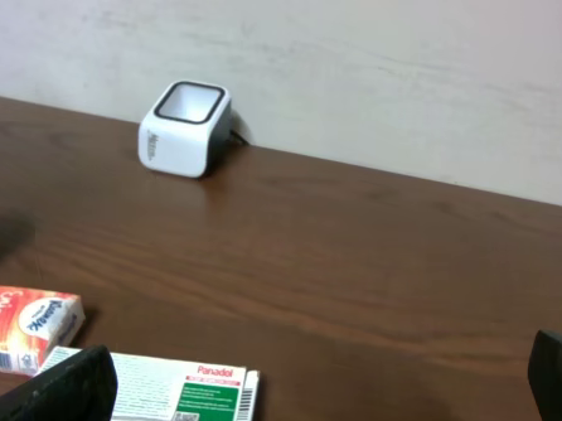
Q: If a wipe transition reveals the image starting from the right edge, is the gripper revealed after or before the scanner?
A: before
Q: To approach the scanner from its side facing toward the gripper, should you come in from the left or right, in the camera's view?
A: right
